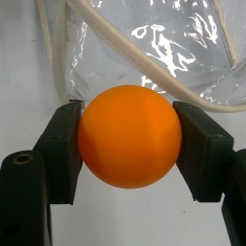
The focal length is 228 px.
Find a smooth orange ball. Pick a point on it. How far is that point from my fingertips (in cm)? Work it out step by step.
Where the fingertips would meet: pixel (128, 142), depth ≈ 11.2 cm
Smooth orange ball: pixel (129, 136), depth ≈ 8.8 cm
Ahead = object depth - fingertip depth = 8.8 - 11.2 = -2.4 cm
Right of the fingertips ≈ -0.2 cm
Down from the fingertips ≈ -0.4 cm
Distance = sqrt(ahead^2 + right^2 + down^2) = sqrt((-2.4)^2 + (-0.2)^2 + (-0.4)^2) = 2.4 cm
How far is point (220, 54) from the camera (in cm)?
30.5
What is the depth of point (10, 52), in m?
0.325
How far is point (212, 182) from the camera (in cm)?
8.2
